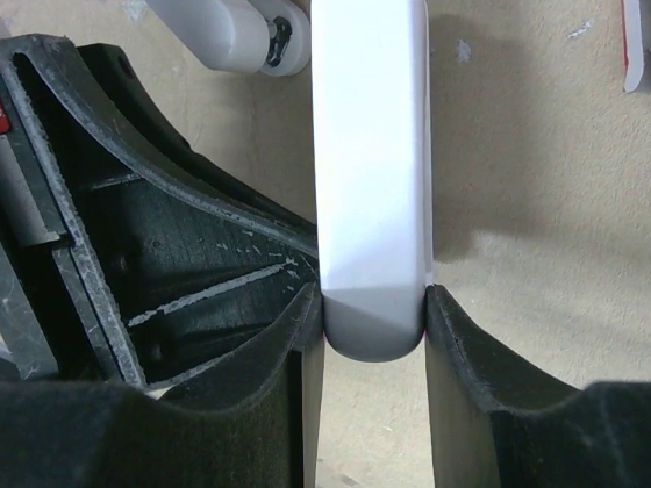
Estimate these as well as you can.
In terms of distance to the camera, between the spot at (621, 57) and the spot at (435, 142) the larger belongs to the spot at (435, 142).
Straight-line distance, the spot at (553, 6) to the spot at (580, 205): 62mm.
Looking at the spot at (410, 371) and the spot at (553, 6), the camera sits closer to the spot at (553, 6).
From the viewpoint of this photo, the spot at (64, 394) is 36mm away.
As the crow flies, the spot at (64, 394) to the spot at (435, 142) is 162mm.
